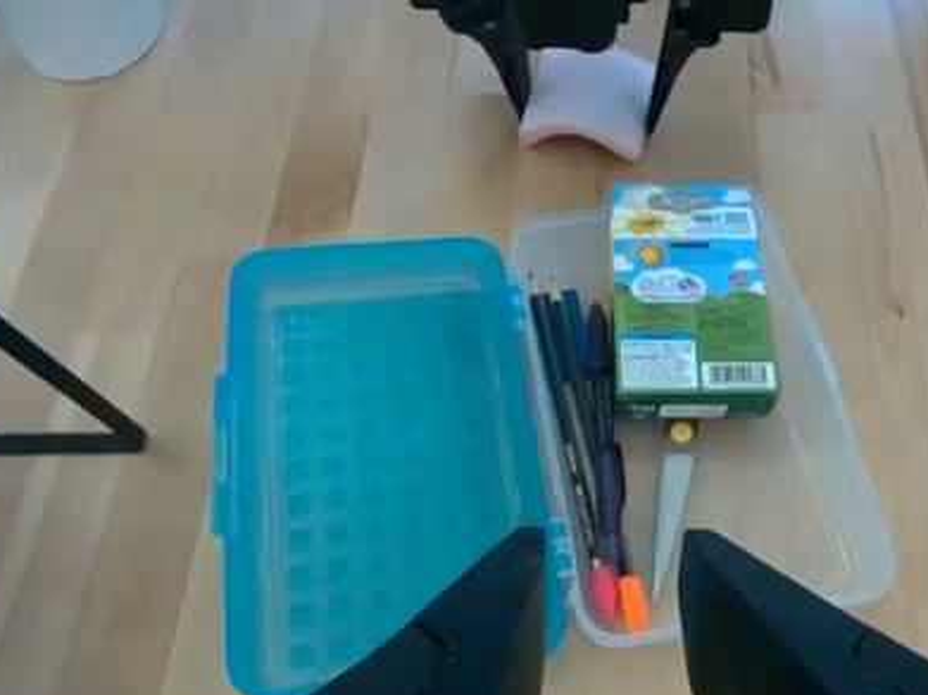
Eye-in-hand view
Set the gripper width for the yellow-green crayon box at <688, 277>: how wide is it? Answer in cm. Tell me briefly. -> Somewhere near 7.0 cm.
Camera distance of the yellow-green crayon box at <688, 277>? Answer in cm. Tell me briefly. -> I'd estimate 36.4 cm.
